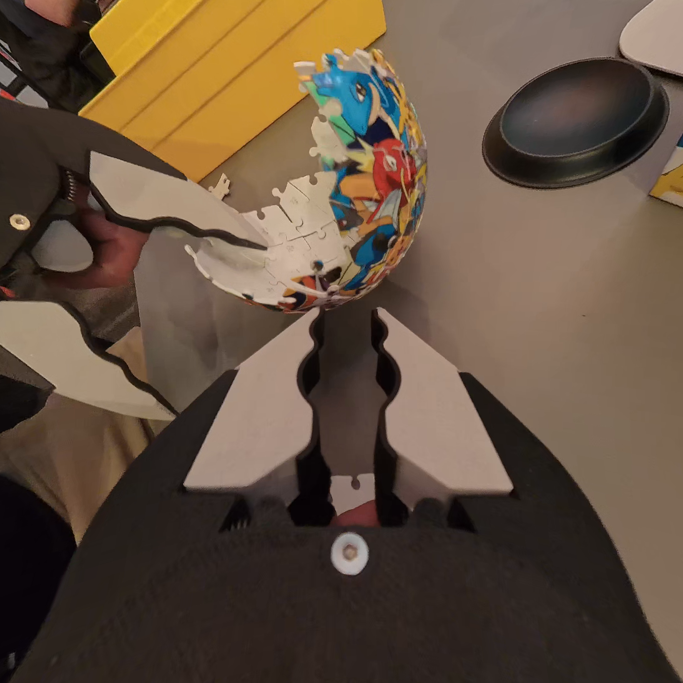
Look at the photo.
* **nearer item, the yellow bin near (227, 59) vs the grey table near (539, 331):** grey table
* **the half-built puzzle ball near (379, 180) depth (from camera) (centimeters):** 11.3
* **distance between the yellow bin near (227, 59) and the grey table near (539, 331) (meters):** 0.328
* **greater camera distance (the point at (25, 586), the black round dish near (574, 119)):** point at (25, 586)
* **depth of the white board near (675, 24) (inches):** 6.8
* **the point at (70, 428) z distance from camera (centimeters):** 28.9
